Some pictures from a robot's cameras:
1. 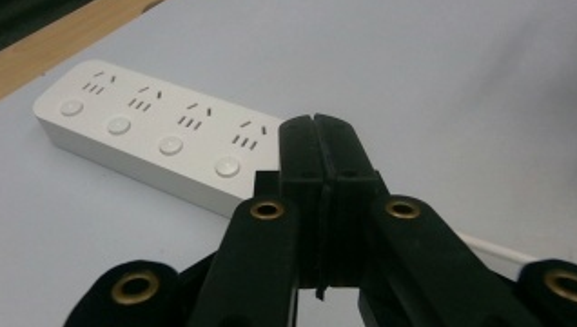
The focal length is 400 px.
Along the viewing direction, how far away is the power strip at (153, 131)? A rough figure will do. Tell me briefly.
Looks like 10 in.

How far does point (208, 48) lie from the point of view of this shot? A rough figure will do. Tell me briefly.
Around 14 in.

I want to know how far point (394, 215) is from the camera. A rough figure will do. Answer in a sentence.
It's about 3 in away.

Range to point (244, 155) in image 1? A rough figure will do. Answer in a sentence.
I'd estimate 10 in.

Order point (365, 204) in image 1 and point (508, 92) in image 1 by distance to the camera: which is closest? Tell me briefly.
Point (365, 204) in image 1, I think.

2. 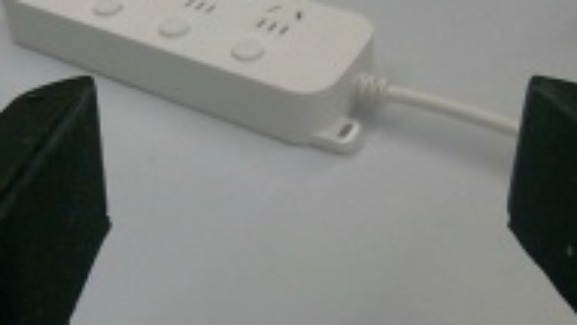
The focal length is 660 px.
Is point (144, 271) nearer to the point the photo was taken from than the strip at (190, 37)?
Yes.

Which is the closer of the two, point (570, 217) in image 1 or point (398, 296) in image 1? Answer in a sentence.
Point (398, 296) in image 1 is in front.

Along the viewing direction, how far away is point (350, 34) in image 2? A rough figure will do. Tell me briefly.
Looks like 12 in.

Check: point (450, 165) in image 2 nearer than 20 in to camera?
Yes.

